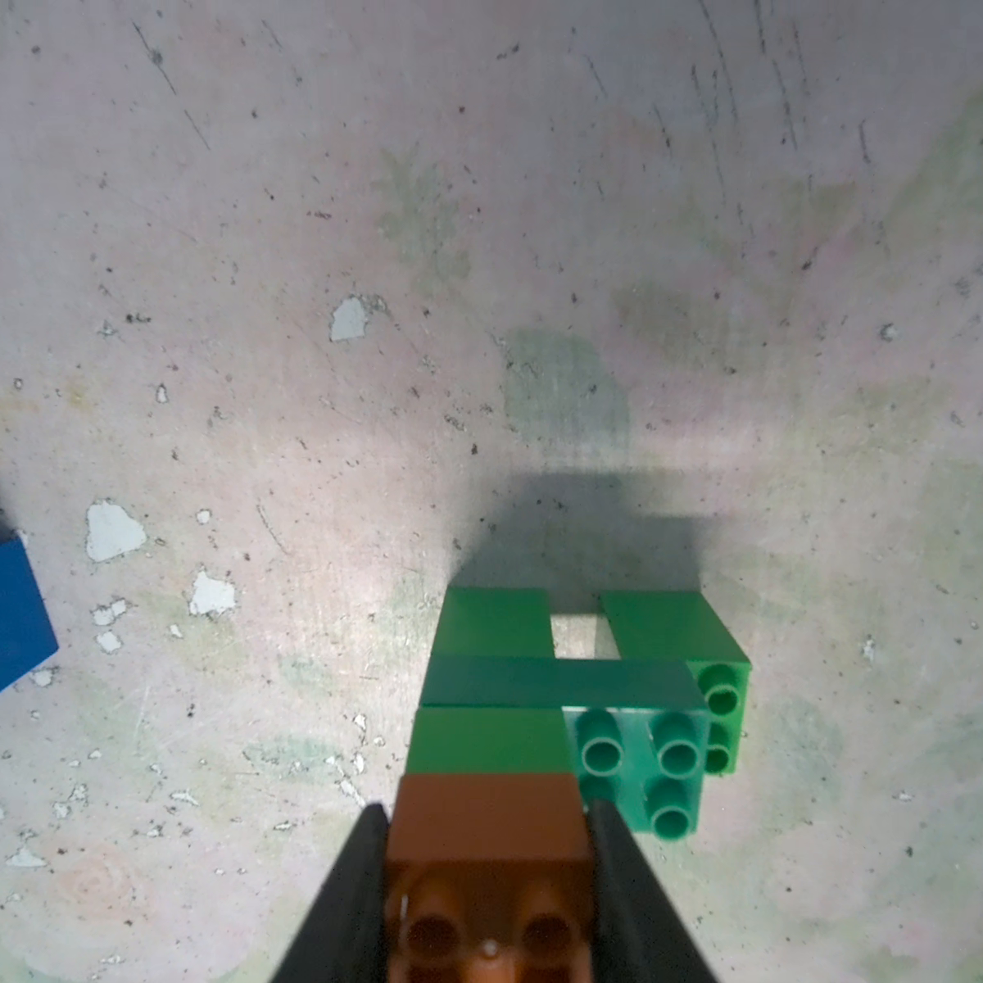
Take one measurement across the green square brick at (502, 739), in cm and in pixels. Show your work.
True span ≈ 2.8 cm
Edge pixels: (410, 739), (568, 739)
Span in the image = 568 - 410 = 158 px
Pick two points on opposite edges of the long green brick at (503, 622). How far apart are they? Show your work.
True span ≈ 3.1 cm
Edge pixels: (438, 622), (550, 622)
Span in the image = 550 - 438 = 112 px
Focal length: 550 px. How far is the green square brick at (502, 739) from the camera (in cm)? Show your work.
Depth = focal length × true span / span in the image = 550 × 2.8 / 158 = 9.7 cm
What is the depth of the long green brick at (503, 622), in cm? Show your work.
Depth = focal length × true span / span in the image = 550 × 3.1 / 112 = 15.2 cm
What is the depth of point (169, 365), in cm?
16.1
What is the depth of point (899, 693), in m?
0.175
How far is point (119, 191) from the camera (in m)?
0.149
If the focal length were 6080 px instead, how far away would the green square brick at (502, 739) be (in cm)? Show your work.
Depth = focal length × true span / span in the image = 6080 × 2.8 / 158 = 107.7 cm
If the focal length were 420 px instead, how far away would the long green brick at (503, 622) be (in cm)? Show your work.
Depth = focal length × true span / span in the image = 420 × 3.1 / 112 = 11.6 cm
